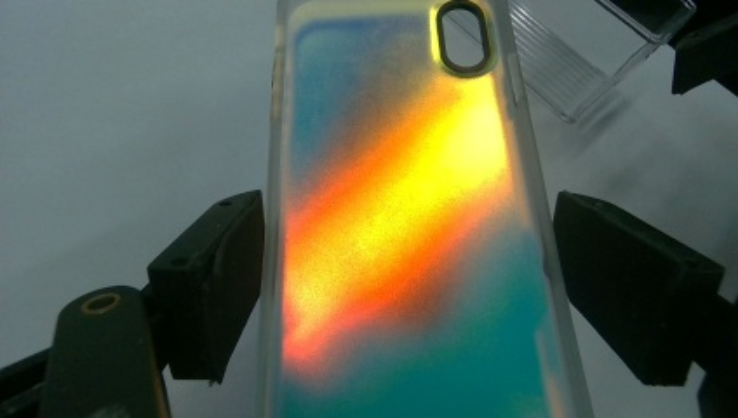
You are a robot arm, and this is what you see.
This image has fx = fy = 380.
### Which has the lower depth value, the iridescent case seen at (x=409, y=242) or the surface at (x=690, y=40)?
iridescent case seen at (x=409, y=242)

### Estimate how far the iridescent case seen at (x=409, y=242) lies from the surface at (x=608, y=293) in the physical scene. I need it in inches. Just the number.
1.7

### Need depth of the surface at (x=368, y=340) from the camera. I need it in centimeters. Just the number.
8.0

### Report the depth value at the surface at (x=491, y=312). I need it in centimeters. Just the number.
8.0

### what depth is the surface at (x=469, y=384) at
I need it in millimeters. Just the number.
76

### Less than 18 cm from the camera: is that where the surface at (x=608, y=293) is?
yep

